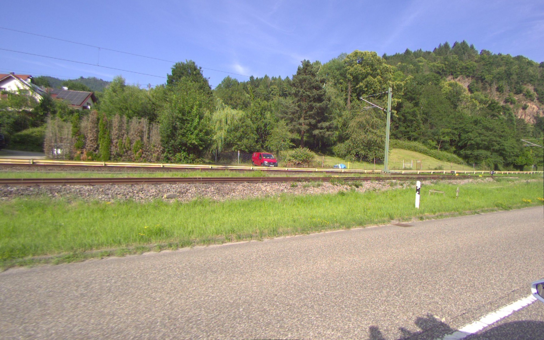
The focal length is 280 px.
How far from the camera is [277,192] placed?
37.6ft

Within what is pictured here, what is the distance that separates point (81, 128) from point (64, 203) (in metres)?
19.0

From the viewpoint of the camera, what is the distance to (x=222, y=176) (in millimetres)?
13927

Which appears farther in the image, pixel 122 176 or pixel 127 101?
pixel 127 101

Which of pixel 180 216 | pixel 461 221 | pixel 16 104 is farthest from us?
pixel 16 104

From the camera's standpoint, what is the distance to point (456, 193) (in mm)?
14414

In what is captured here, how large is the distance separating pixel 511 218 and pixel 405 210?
3.84m

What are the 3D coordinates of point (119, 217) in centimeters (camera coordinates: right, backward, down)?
(-401, -722, 112)

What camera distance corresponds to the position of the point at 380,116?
65.6 m

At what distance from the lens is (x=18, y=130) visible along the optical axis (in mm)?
37685

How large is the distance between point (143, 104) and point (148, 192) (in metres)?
37.5

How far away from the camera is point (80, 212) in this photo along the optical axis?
23.1 feet

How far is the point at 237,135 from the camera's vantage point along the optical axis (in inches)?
1545

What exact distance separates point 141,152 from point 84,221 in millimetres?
20145

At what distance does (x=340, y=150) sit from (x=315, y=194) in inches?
1757

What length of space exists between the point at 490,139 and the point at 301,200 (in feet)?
255

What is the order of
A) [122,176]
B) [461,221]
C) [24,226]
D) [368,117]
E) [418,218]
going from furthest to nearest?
1. [368,117]
2. [122,176]
3. [418,218]
4. [461,221]
5. [24,226]

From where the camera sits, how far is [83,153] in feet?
73.3

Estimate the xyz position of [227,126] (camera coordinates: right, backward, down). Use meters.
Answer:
(-6.57, -38.88, -6.13)

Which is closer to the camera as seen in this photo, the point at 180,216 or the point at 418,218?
the point at 180,216

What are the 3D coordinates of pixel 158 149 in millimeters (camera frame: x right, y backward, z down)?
(-10499, -25364, -1988)

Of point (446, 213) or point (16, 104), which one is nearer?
point (446, 213)

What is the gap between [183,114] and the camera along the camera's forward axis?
27.2m
